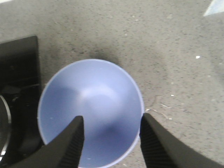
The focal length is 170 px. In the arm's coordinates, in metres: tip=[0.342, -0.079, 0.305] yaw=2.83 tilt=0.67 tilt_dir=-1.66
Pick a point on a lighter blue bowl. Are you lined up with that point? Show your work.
Lighter blue bowl: at (90, 111)
Spot straight below the gripper: (130, 129)
Error right in the picture: about -0.071 m
Error up in the picture: about 0.032 m
Picture right, in the arm's axes = (cos(yaw), sin(yaw)) = (cos(2.83), sin(2.83)) = (-0.952, 0.307)
Picture up, in the arm's axes = (-sin(yaw), cos(yaw)) = (-0.307, -0.952)
Move = error right * picture right + error up * picture up = -0.071 * (-0.952, 0.307) + 0.032 * (-0.307, -0.952) = (0.058, -0.052) m
Goal = tip + move = (0.342, -0.079) + (0.058, -0.052) = (0.400, -0.131) m
Distance to move = sqrt(0.058^2 + (-0.052)^2) = 0.078 m
Lined up (within 0.02 m)? 0.078 >= 0.02, so no
